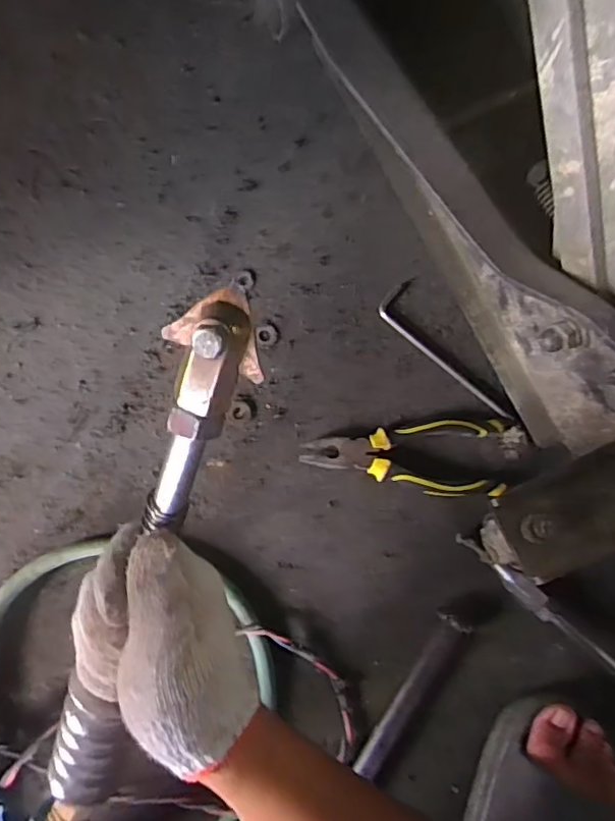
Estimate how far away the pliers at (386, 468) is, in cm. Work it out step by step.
Edges: (300, 449), (526, 449)
Real span across the line of sight ≈ 22.0 cm
Span in the image = 526 - 300 = 226 px
Focal length ≈ 600 px
Depth = focal length · real span / span in the image = 600 · 22.0 / 226 = 58.4 cm
